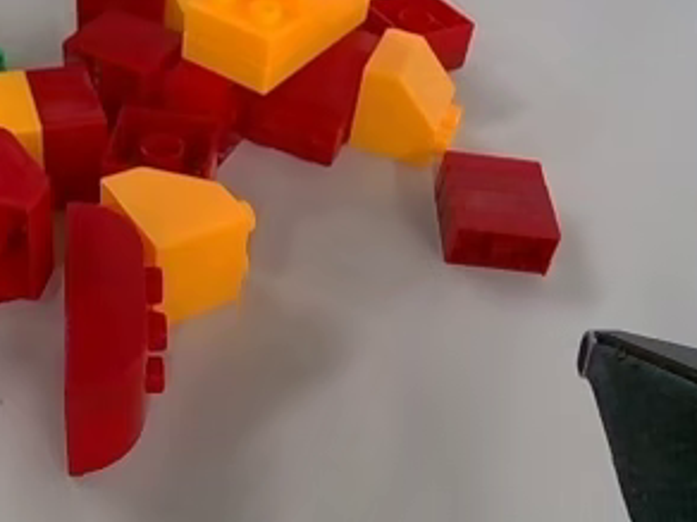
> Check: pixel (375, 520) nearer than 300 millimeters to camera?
yes
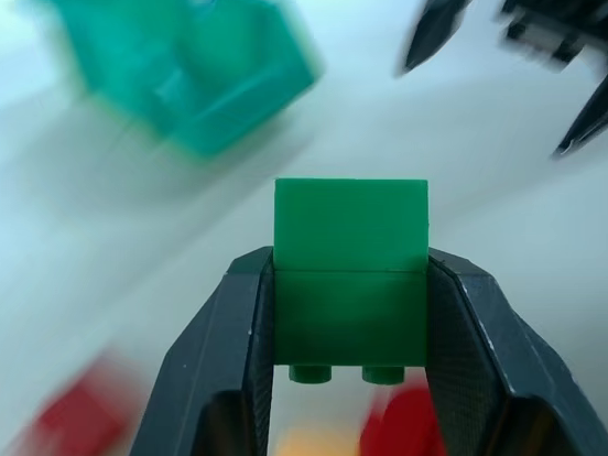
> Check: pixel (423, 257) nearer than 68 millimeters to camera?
no
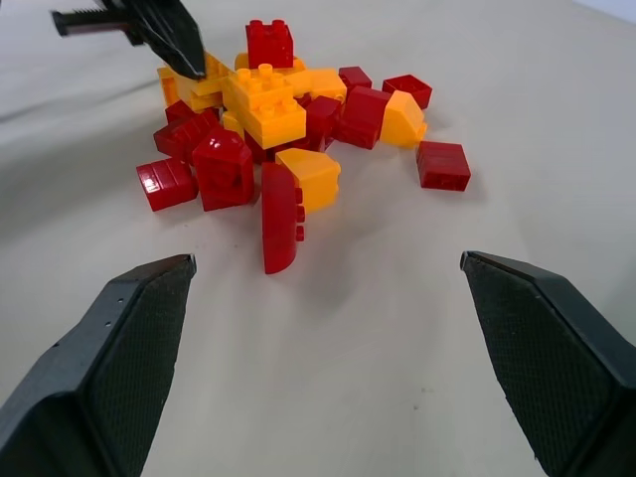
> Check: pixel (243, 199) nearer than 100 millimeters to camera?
no
